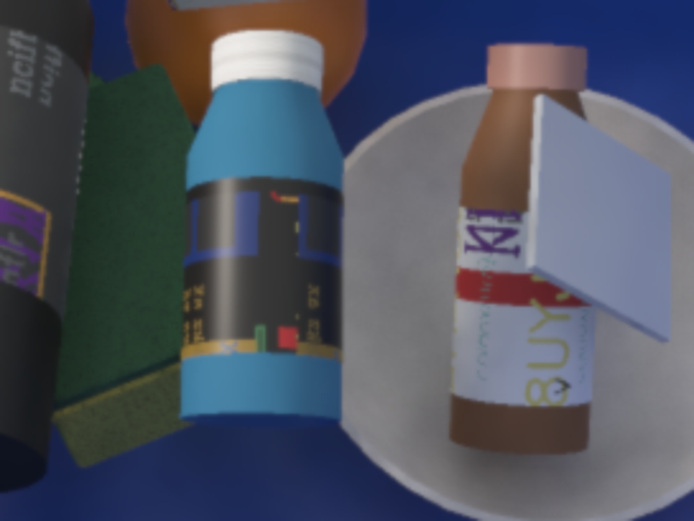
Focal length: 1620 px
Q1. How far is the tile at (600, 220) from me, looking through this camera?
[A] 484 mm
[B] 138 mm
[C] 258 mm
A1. [A] 484 mm

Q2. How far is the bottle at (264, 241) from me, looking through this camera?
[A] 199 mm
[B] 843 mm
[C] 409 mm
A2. [C] 409 mm

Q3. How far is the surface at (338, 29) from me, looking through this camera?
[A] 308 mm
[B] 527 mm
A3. [B] 527 mm

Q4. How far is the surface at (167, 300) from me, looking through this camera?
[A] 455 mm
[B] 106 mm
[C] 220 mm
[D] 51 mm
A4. [A] 455 mm

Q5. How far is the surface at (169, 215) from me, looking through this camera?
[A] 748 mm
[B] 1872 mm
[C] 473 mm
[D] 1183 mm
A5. [C] 473 mm

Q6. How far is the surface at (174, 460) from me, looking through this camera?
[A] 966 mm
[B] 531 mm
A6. [B] 531 mm

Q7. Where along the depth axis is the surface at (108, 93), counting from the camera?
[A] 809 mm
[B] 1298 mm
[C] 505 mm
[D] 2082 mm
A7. [C] 505 mm

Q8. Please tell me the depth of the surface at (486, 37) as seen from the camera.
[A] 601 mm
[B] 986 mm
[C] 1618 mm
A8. [A] 601 mm

